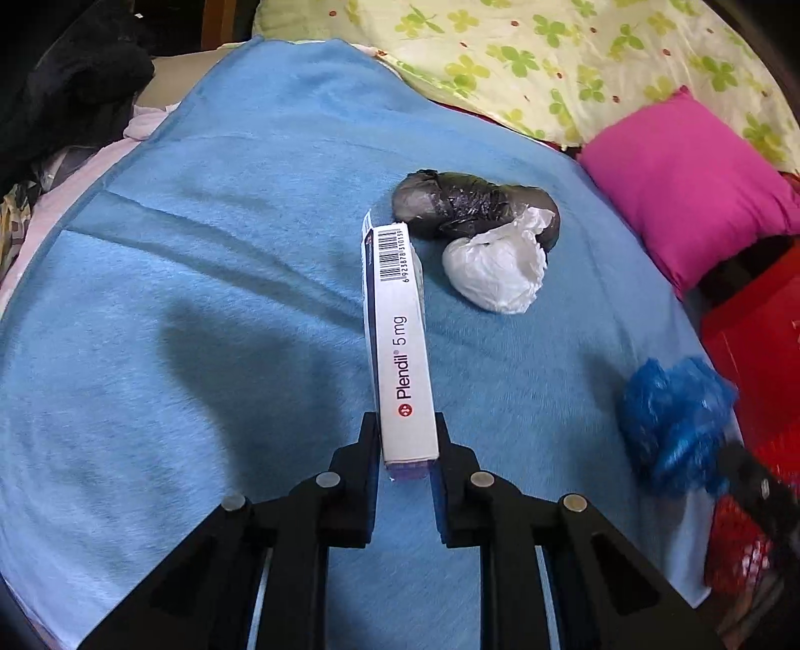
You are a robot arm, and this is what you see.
Input: Judging by the image, how wide do you think the white Plendil medicine box at (400, 340) is in inches?
Output: 0.7 in
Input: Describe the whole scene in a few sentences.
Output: A black two-jawed gripper holds a slim box over a blue cloth spread across a surface. Crumpled black, white and blue items lie on the cloth. Around it are a flowered fabric, a cushion, something red on the right and a dark heap at the upper left.
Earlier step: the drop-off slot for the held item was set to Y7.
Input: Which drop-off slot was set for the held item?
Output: Slot Y7
Input: the depth at the crumpled white tissue at (498, 270) in inches?
Output: 5.8 in
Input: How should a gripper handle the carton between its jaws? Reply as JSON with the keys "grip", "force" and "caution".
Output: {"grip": "hold it by its two opposite long sides", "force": "light", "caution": "avoid crushing the thin cardboard"}
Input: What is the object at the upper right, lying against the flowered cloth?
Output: A bright pink cushion
